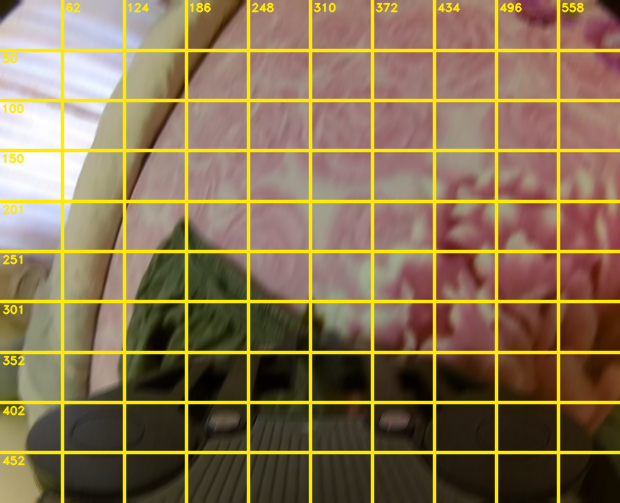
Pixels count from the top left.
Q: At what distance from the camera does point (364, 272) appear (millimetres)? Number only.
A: 180
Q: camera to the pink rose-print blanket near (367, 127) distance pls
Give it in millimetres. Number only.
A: 196
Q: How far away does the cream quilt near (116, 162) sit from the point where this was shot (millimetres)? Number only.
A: 492
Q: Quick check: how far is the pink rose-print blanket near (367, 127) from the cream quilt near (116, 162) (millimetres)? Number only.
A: 563
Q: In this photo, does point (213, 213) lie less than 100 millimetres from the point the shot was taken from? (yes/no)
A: No
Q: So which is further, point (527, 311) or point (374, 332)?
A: point (374, 332)
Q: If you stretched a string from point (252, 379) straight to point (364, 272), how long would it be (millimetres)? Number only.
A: 119
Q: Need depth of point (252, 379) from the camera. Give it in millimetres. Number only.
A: 76
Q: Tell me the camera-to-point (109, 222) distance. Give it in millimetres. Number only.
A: 523
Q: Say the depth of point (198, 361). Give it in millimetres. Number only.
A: 86
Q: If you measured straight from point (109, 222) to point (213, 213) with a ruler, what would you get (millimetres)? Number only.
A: 406
